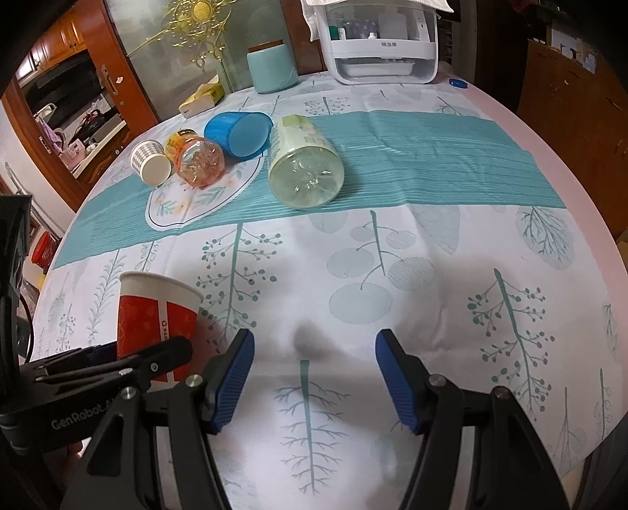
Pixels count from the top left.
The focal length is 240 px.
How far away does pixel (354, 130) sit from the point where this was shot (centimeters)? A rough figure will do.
29cm

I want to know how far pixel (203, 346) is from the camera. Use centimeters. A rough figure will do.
17cm

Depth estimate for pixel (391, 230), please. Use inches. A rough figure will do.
8in

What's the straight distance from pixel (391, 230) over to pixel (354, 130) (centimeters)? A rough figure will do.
18cm

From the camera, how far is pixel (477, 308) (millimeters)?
146mm

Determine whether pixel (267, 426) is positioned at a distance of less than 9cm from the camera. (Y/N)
N

